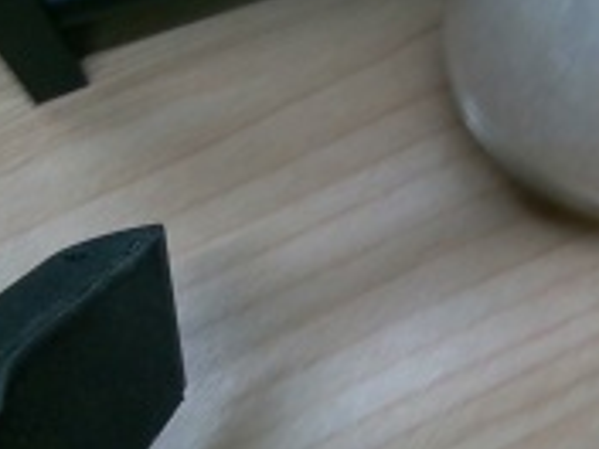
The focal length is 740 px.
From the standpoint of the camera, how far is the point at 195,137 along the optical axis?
0.519 ft

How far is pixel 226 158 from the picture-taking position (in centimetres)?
15.5

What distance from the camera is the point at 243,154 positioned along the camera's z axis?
0.155 meters

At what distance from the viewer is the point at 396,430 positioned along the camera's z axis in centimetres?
12.9
